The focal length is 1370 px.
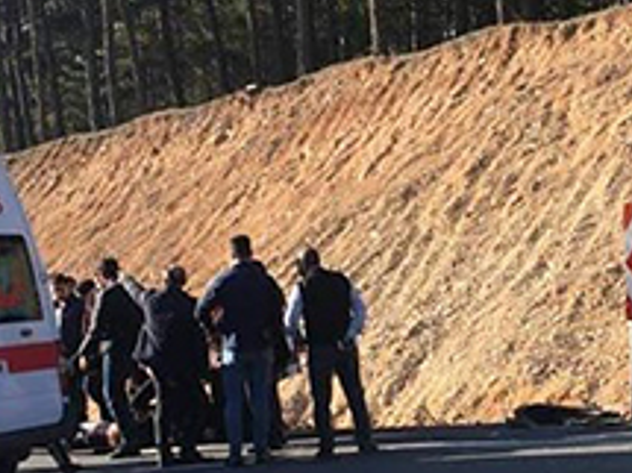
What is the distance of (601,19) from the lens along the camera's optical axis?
21.1 metres

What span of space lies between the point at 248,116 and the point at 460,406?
43.0ft

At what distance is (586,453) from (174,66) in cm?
3354

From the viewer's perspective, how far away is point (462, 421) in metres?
14.5

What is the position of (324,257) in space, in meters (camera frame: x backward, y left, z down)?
(-20.54, -0.14, 0.31)

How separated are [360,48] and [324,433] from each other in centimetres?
3410

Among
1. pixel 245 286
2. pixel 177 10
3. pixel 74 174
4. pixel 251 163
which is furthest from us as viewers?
pixel 177 10

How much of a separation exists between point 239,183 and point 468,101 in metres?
5.27

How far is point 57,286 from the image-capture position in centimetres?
1402

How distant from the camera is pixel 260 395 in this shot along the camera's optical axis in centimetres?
1091

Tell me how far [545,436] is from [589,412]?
4.33 ft

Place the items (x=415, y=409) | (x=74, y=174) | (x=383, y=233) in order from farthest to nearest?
(x=74, y=174)
(x=383, y=233)
(x=415, y=409)

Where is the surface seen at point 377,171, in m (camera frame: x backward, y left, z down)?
(-22.05, -1.00, -1.03)

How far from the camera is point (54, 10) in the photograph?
48706 mm

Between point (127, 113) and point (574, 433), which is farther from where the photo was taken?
point (127, 113)

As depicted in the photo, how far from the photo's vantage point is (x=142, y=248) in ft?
84.7

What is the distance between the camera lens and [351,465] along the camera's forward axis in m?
10.4

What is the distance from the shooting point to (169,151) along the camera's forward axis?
28495 millimetres

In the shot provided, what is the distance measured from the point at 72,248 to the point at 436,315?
12.7m

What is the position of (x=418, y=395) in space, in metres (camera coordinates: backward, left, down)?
(-15.74, -1.18, 1.83)

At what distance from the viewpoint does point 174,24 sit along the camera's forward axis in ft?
156

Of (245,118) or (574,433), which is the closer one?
(574,433)

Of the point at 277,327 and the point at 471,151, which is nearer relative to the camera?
the point at 277,327
